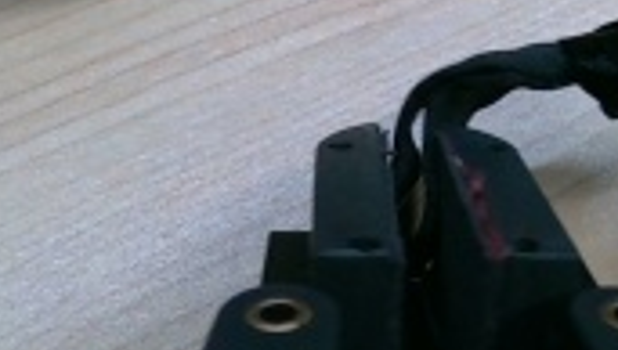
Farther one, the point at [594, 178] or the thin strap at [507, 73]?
the point at [594, 178]
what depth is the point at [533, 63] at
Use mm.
94 millimeters
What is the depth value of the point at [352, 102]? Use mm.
124 millimeters
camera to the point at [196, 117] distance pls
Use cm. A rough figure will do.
12 centimeters
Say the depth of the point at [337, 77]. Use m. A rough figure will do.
0.13 meters
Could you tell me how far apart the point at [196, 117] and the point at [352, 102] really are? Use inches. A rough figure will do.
1 inch
